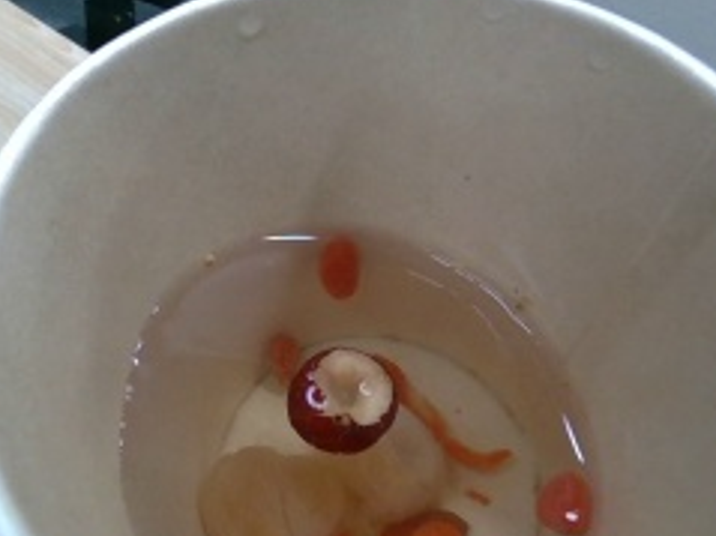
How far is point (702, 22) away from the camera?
1.186 meters

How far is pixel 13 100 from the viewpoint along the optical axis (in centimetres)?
47.5

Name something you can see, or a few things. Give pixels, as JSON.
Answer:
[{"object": "cup", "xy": [558, 211]}]

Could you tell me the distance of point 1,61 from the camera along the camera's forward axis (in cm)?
50.4

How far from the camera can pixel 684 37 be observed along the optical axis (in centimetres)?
121.5

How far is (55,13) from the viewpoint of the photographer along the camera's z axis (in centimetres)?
146.3
